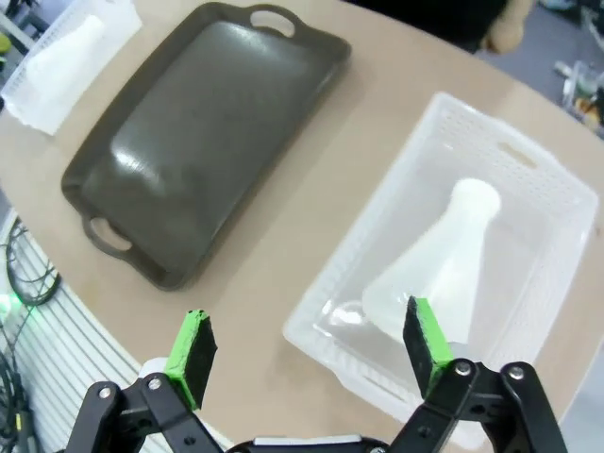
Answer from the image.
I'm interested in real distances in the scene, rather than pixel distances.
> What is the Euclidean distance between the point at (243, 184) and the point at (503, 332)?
The distance is about 34.4 cm.
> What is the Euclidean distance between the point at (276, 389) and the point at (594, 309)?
The distance is about 39.7 cm.
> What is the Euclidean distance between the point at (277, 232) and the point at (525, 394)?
The distance is about 32.6 cm.
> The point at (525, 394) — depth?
That's 7.8 cm.
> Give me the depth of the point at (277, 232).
38.6 cm.
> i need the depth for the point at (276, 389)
I'd say 35.0 cm.
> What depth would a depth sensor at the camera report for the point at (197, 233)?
About 39.6 cm.
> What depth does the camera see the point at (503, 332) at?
About 32.1 cm from the camera.
